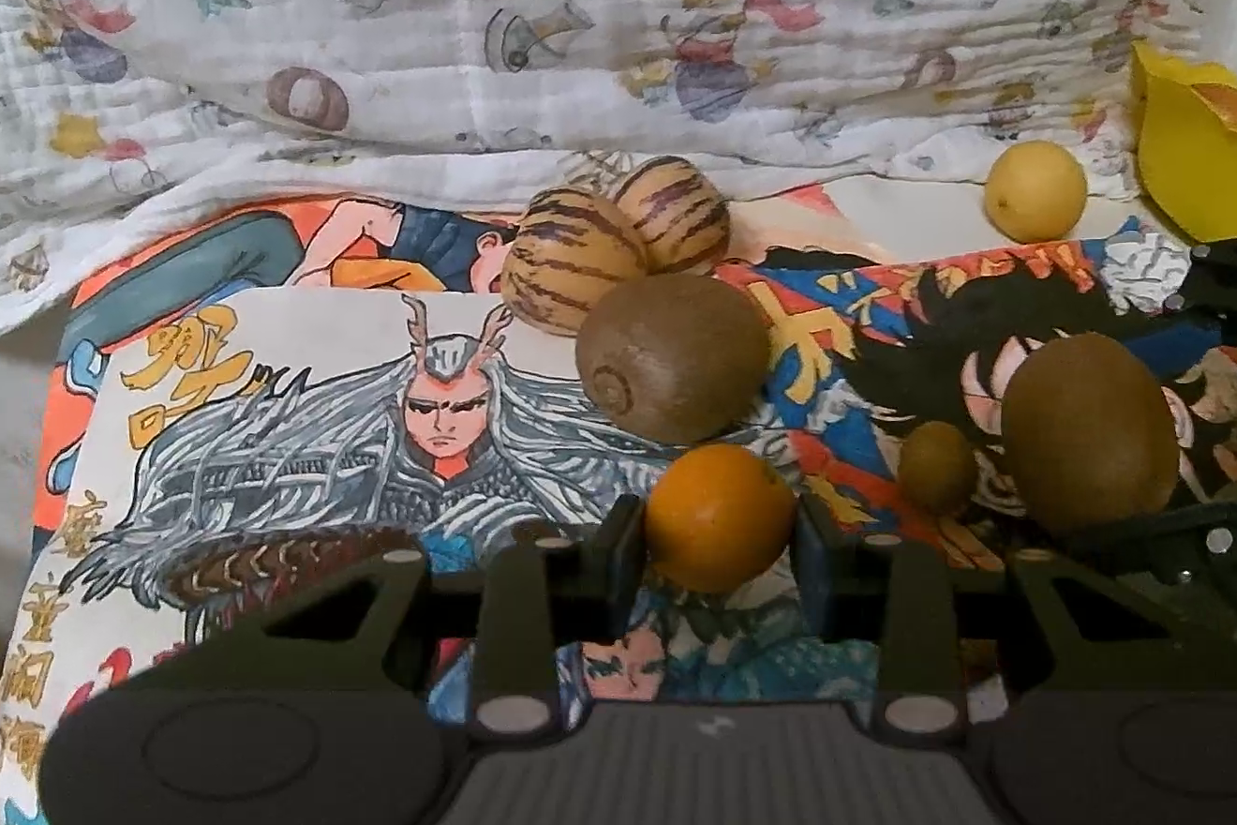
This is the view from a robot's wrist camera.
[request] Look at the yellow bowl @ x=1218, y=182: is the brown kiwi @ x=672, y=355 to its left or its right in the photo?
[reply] left
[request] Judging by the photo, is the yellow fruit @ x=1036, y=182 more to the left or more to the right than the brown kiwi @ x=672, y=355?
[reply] right
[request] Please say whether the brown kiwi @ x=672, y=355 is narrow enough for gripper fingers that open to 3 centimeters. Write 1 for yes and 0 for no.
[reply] 0
